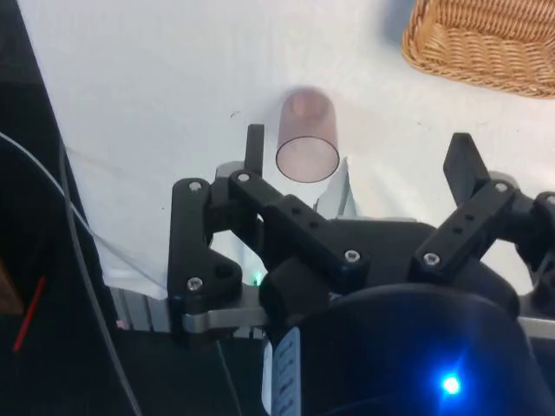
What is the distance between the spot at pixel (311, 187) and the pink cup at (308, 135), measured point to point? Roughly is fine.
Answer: 19cm
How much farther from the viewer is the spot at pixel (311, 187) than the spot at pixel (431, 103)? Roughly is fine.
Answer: 11cm
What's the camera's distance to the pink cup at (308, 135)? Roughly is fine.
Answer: 55cm
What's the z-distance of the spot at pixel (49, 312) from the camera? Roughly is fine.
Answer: 123cm
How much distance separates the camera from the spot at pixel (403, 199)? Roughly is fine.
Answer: 74cm
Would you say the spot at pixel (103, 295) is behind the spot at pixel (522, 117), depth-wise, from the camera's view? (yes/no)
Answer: Yes
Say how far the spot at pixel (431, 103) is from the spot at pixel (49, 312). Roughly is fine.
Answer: 100cm
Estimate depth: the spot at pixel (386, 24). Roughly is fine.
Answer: 55cm
